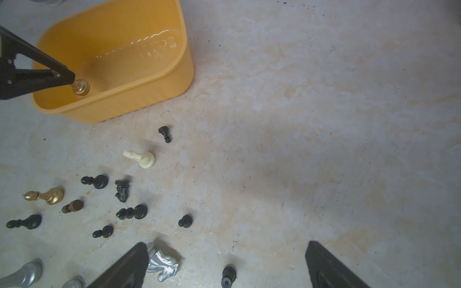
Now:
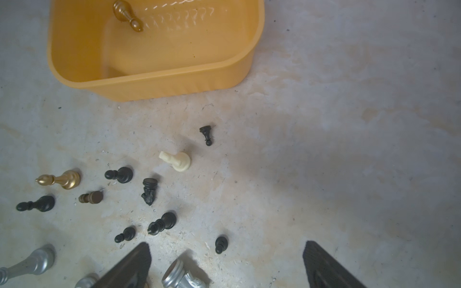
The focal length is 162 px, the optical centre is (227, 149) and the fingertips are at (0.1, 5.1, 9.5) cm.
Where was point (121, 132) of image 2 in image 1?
[96, 148]
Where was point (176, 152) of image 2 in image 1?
[142, 152]
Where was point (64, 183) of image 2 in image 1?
[49, 199]
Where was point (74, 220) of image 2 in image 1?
[59, 231]
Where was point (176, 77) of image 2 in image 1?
[129, 90]
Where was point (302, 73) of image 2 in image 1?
[234, 73]
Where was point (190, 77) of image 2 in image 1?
[140, 89]
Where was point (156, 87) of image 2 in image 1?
[117, 102]
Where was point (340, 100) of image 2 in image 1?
[266, 86]
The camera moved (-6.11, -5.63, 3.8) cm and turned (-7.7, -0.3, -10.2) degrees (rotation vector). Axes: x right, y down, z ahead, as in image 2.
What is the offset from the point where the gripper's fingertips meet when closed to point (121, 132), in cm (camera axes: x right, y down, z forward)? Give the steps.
Same point in image 1: (96, 148)
Lens distortion: small, but non-square pixels can throw off triangulation
Estimated depth: about 23.4 cm
Right of the camera: about -15.4 cm
Down from the camera: about -2.3 cm
Offset = (right, down, depth) - fingertips = (-15.4, -2.3, 23.4) - (0.1, 5.1, 9.5) = (-15.5, -7.4, 13.9) cm
If I closed now, would that point be between the fingertips? no
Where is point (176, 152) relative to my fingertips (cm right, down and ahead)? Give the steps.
Same point in image 1: (142, 152)
Lens distortion: small
Without the rotation = (142, 152) rotated by (7.7, 0.3, 10.2) degrees = (145, 115)
Disparity in y = 115 - 152 = -37 px
Pixels from centre = 115 - 149 = -34 px
Depth = (focal length * move down - pixels from centre * move ahead) / disparity = (162 * (-5.63) - (-34) * 3.8) / (-37) = (-912.06 - (-129.2)) / (-37) = -782.86 / (-37) = 21.2 cm
Right of the camera = (x - centre x) * depth / focal length = (176 - 227) * 21.2 / 162 = -6.7 cm
Down from the camera = (y - centre y) * depth / focal length = (152 - 149) * 21.2 / 162 = 0.4 cm
Offset = (right, down, depth) - fingertips = (-6.7, 0.4, 21.2) - (0.1, 5.1, 9.5) = (-6.8, -4.7, 11.7) cm
If I closed now, would that point be between the fingertips? no
